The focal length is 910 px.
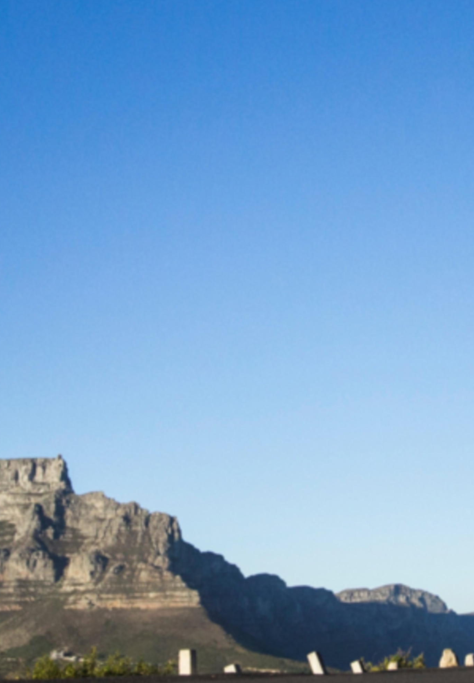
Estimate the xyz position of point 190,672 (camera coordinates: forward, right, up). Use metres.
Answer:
(17.50, -0.92, -6.51)

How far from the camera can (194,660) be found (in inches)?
687

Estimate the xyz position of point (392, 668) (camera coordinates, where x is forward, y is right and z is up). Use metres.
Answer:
(22.86, 4.00, -8.43)

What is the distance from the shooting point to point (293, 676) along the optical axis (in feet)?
51.8

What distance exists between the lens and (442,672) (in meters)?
17.3

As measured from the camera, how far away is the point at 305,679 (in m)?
14.3

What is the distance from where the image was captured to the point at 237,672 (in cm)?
1772

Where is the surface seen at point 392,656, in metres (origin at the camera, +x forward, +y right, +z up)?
(24.43, 4.28, -8.67)

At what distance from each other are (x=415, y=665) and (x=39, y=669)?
16145 millimetres

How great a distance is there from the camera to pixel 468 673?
1595 cm

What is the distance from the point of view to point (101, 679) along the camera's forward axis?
16458 millimetres

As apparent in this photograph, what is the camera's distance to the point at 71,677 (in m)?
20.3

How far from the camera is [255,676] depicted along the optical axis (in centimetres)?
1660
